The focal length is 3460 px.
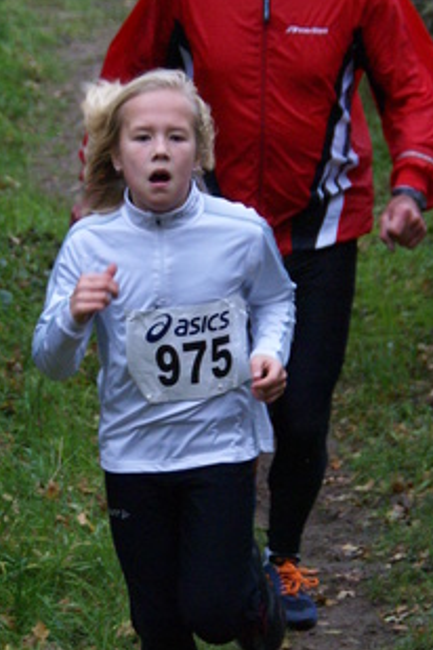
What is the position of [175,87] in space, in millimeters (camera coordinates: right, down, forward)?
(-104, -600, 8778)

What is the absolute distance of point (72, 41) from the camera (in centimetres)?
3245

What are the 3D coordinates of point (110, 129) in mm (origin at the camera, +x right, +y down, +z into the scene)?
(-272, -500, 8882)

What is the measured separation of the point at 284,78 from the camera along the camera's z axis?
10.8m

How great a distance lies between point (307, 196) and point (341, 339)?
59 cm

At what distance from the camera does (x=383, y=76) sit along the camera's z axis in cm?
1102

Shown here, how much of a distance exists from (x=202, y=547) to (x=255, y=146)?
2.36 metres

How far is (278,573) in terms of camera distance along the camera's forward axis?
12281 mm

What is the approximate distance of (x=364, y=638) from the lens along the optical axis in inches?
483

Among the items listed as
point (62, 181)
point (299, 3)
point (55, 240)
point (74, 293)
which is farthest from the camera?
point (62, 181)

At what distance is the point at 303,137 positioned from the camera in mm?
10924

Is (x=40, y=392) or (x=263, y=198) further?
(x=40, y=392)

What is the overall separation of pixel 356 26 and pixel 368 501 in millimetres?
4528

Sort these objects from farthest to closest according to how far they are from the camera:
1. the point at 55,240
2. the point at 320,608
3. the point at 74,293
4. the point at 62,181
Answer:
1. the point at 62,181
2. the point at 55,240
3. the point at 320,608
4. the point at 74,293

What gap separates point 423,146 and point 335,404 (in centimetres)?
675

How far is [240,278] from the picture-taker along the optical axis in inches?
353

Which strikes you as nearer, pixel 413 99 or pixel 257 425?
pixel 257 425

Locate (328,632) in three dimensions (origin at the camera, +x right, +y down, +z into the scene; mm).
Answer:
(405, 1104, 12441)

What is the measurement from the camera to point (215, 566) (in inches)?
350

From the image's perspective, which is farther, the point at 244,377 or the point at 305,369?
the point at 305,369

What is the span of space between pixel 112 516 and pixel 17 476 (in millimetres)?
4382

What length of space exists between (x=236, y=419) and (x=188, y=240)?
49 centimetres

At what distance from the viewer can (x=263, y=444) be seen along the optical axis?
358 inches
